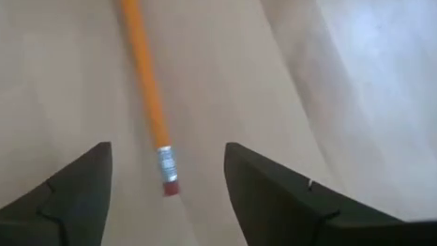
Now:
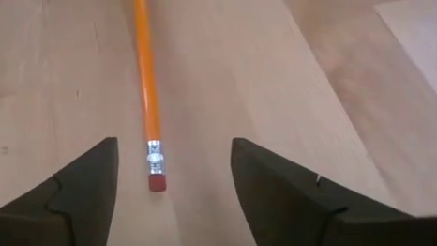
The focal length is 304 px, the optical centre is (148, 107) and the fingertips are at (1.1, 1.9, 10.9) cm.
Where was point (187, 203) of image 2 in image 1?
[197, 205]
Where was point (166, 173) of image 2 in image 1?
[178, 178]
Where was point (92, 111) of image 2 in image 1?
[84, 113]
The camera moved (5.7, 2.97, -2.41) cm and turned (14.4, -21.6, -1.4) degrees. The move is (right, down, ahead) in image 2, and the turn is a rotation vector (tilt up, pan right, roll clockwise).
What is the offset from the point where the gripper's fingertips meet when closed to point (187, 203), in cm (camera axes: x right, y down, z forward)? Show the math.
In image 1: (197, 205)
Lens distortion: small
Without the rotation = (197, 205) rotated by (-14.4, 21.6, 1.4) degrees = (343, 328)
Parallax in x = 343 - 187 = 156 px
Pixels from centre = 343 - 148 = 195 px
Depth = (focal length × move right - pixels from centre × move ahead) / parallax = (304 × 5.7 - 195 × (-2.41)) / 156 = (1732.8 - (-469.95)) / 156 = 2202.75 / 156 = 14.1 cm
Right of the camera = (x - centre x) × depth / focal length = (187 - 148) × 14.1 / 304 = 1.8 cm
Down from the camera = (y - centre y) × depth / focal length = (203 - 107) × 14.1 / 304 = 4.5 cm
From the fingertips = (right, down, depth) - fingertips = (1.8, 4.5, 14.1) - (1.1, 1.9, 10.9) = (0.7, 2.6, 3.2) cm
Would the fingertips close on that exact spot? no
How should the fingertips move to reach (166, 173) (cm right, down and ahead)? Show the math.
In image 1: (178, 178)
Lens distortion: small
Without the rotation = (178, 178) rotated by (-14.4, 21.6, 1.4) degrees = (312, 284)
Parallax in x = 312 - 166 = 146 px
Pixels from centre = 312 - 148 = 164 px
Depth = (focal length × move right - pixels from centre × move ahead) / parallax = (304 × 5.7 - 164 × (-2.41)) / 146 = (1732.8 - (-395.24)) / 146 = 2128.04 / 146 = 14.6 cm
Right of the camera = (x - centre x) × depth / focal length = (166 - 148) × 14.6 / 304 = 0.9 cm
Down from the camera = (y - centre y) × depth / focal length = (173 - 107) × 14.6 / 304 = 3.2 cm
From the fingertips = (right, down, depth) - fingertips = (0.9, 3.2, 14.6) - (1.1, 1.9, 10.9) = (-0.2, 1.3, 3.7) cm
Would the fingertips close on that exact spot? no
